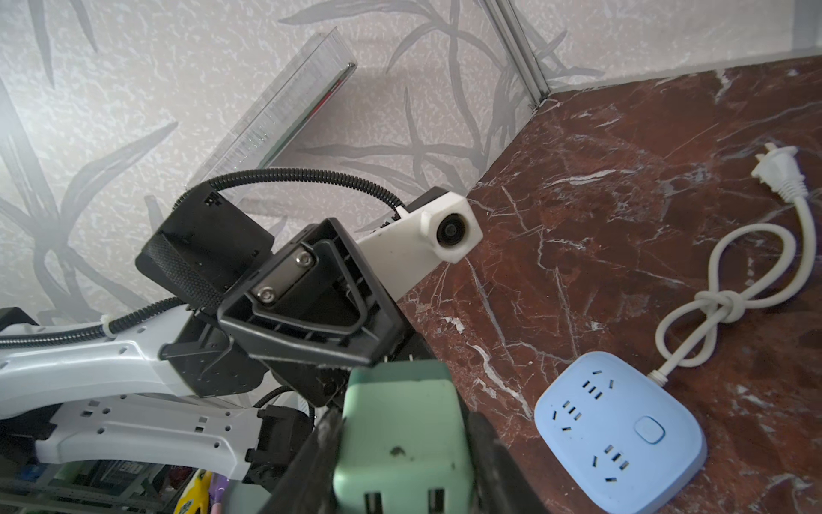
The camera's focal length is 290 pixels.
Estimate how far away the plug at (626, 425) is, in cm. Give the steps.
Real span ≈ 9.7 cm
Opposite edges: (573, 479), (662, 390)
Span in pixels = √((662 − 573)² + (479 − 390)²) = 126 px
Depth = focal length × real span ÷ span in pixels = 290 × 9.7 ÷ 126 = 22.3 cm
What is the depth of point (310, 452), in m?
0.074
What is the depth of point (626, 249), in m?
0.336
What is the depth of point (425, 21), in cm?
56.7
